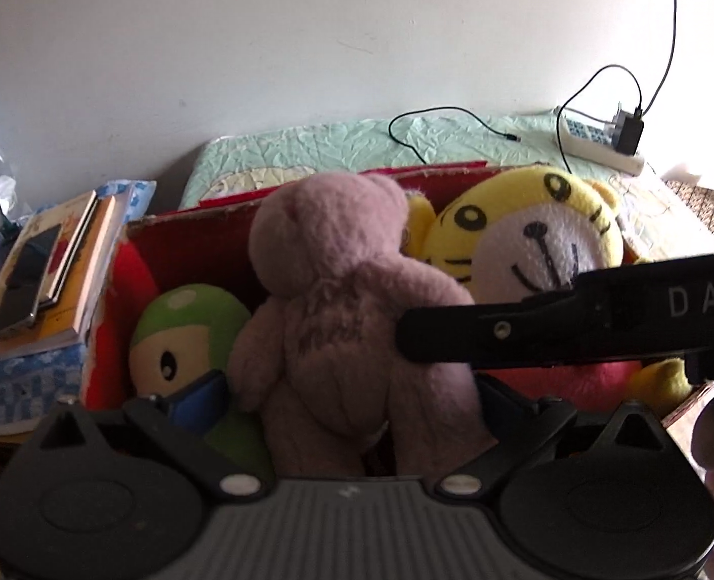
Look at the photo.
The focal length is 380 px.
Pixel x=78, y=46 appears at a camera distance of 36 cm.
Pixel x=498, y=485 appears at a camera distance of 6 cm.
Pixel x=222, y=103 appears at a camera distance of 51 cm.
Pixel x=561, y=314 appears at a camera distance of 7 cm.
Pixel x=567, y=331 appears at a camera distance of 7 cm.
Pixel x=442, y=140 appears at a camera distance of 52 cm.
